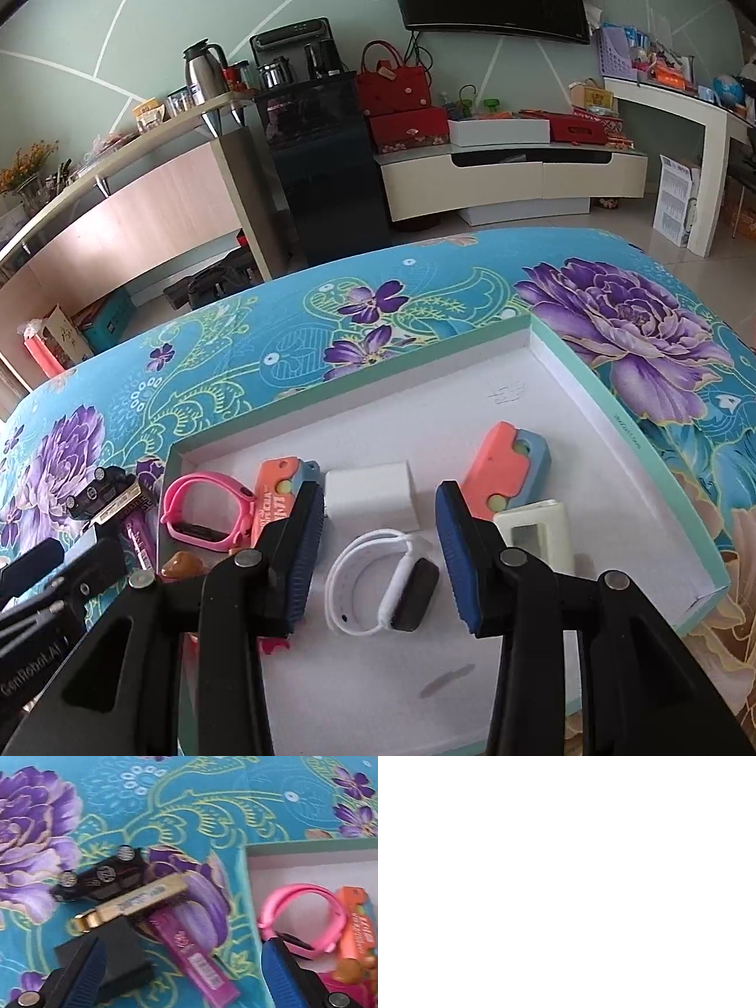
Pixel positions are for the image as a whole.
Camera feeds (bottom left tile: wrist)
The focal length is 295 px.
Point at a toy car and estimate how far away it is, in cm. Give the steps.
Position in the image: (104, 881)
Edges: (57, 900), (144, 860)
Size in pixels = √((144 - 57)² + (900 - 860)²) = 96 px
Physical size ≈ 6.7 cm
Depth = focal length × physical size / size in pixels = 295 × 6.7 / 96 = 20.6 cm
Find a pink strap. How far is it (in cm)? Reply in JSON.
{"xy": [299, 916], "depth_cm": 21.1}
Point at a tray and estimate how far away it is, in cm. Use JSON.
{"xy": [358, 845], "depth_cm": 23.1}
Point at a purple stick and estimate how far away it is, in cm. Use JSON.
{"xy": [198, 963], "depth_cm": 17.9}
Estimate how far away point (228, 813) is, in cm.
27.0
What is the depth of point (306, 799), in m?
0.291
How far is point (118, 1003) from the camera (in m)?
0.168
